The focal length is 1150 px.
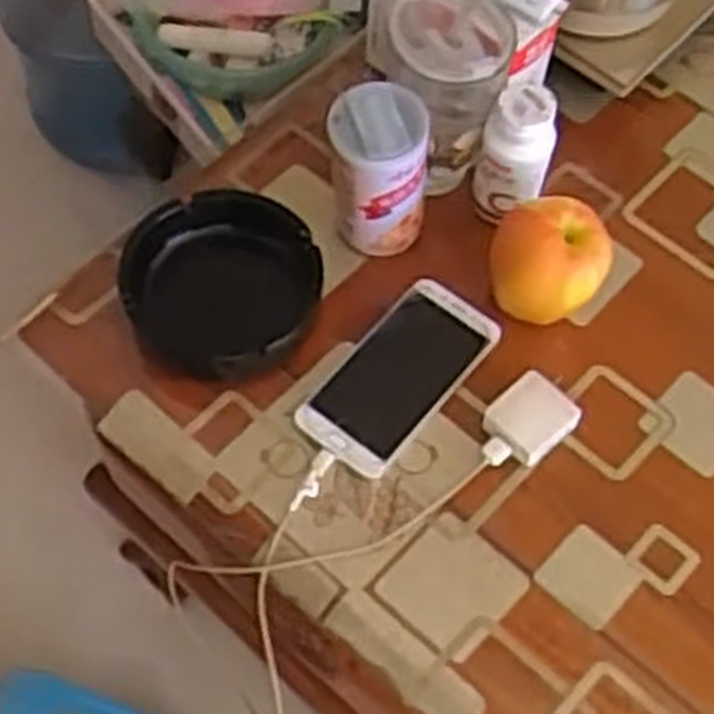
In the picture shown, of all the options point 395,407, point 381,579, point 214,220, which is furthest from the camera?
point 395,407

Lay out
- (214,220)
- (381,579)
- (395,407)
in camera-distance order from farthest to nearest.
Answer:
(395,407) > (214,220) > (381,579)

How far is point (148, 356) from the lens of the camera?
31.34 inches

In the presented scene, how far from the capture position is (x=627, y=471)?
0.759 meters

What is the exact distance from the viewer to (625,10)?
2.767ft

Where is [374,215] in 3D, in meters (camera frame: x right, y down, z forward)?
(0.012, -0.096, 0.785)

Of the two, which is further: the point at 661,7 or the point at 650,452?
the point at 661,7

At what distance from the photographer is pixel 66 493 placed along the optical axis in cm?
120.3

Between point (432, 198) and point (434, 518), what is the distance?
9.81 inches

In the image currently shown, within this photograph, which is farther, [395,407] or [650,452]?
[395,407]

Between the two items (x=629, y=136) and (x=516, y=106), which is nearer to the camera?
(x=516, y=106)

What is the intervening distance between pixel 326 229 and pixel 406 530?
0.802 ft

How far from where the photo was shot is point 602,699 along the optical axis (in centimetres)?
68.8

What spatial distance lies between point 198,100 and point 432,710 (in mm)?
627

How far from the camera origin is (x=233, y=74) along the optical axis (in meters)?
1.025

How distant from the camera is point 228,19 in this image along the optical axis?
1.065 m

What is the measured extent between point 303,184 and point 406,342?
16.6 centimetres

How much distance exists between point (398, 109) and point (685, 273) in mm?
253

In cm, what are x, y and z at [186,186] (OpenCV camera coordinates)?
(-12.2, -12.2, 82.8)

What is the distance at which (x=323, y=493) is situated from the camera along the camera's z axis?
746 mm

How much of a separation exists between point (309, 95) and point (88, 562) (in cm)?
56.5

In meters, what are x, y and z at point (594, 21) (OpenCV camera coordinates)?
(0.174, -0.246, 0.851)

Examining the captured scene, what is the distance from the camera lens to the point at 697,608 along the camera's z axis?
719mm
